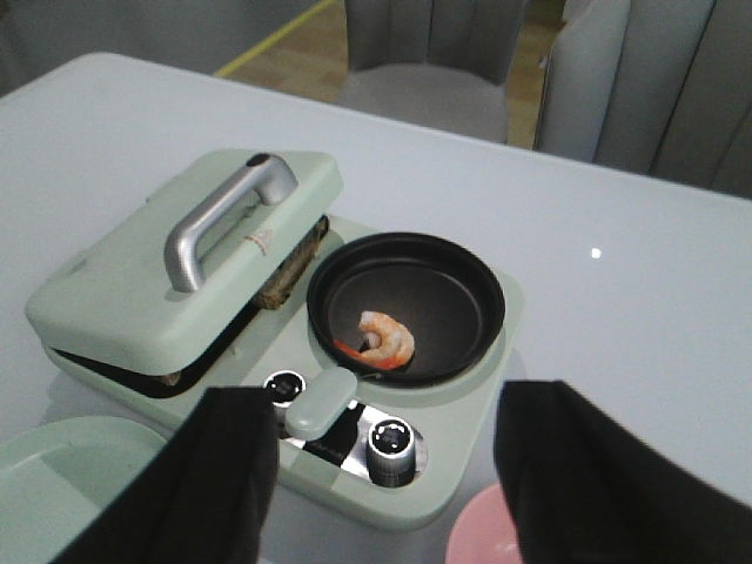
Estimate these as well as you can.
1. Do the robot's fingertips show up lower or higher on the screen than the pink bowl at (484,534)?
Higher
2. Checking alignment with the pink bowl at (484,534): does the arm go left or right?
Right
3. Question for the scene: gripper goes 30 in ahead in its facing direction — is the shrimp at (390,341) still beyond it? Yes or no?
No
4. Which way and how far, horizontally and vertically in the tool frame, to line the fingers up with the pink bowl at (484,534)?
6.4 cm right / 20.7 cm down
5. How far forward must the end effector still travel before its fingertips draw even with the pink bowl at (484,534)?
Around 18.0 cm
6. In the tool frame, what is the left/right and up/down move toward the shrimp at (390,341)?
0.9 cm right / 14.1 cm down
